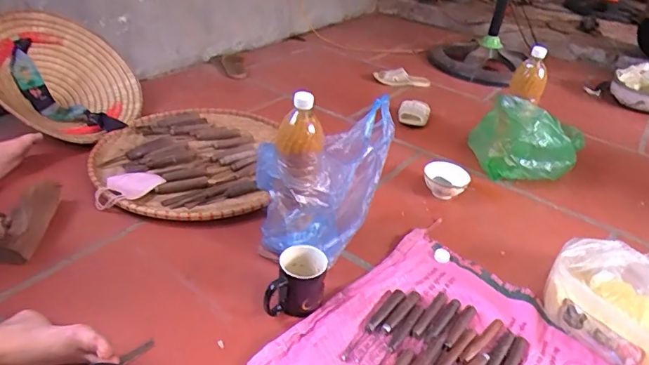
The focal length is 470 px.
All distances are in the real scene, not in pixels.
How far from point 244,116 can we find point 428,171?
54.4 cm

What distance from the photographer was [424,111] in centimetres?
152.9

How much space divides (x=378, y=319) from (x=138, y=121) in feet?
2.677

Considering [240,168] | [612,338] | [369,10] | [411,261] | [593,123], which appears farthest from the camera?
[369,10]

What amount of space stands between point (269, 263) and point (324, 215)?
137 millimetres

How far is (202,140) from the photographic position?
3.952 ft

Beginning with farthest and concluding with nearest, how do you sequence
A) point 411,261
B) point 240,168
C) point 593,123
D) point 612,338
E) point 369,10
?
point 369,10
point 593,123
point 240,168
point 411,261
point 612,338

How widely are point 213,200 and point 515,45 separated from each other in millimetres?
1779

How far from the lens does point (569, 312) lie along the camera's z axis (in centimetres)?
82.3

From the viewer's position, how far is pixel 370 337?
781mm

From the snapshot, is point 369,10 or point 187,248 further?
point 369,10

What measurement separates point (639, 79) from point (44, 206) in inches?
76.57

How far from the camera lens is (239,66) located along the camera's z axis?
172.1 cm

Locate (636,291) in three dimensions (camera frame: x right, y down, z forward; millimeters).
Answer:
(523, 183, 792)

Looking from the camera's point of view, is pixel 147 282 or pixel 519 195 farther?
pixel 519 195

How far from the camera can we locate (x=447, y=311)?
0.841 meters

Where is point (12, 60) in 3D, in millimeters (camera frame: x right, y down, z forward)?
(-718, -281, 1088)

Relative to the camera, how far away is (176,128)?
119.9 centimetres

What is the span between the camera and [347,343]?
759mm

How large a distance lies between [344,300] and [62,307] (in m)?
0.464

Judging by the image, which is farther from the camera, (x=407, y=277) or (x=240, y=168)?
(x=240, y=168)

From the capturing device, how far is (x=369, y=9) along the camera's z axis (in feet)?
8.454

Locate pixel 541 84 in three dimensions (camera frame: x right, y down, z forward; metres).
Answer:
(0.568, -0.256, 1.234)
